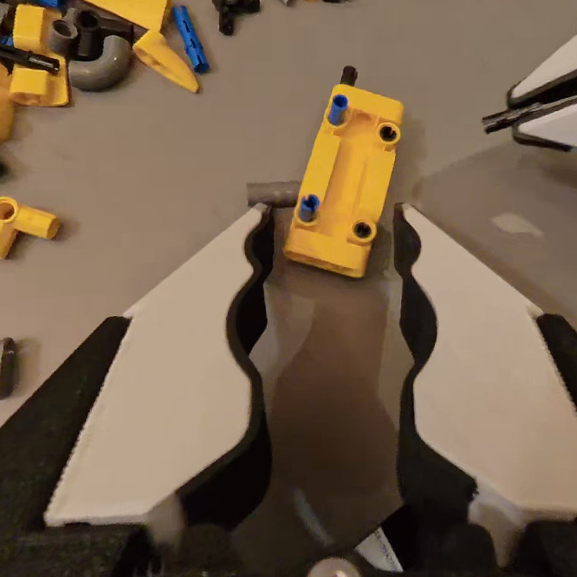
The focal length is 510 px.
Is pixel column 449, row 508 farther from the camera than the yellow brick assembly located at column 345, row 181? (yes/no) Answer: No.
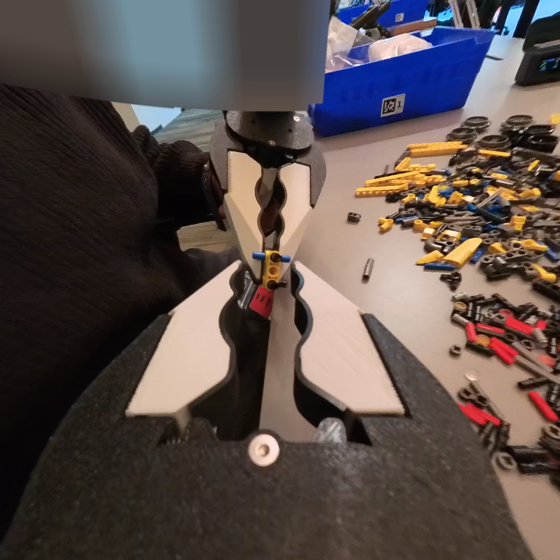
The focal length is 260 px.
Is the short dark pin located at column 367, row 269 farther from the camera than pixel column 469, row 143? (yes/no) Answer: No.
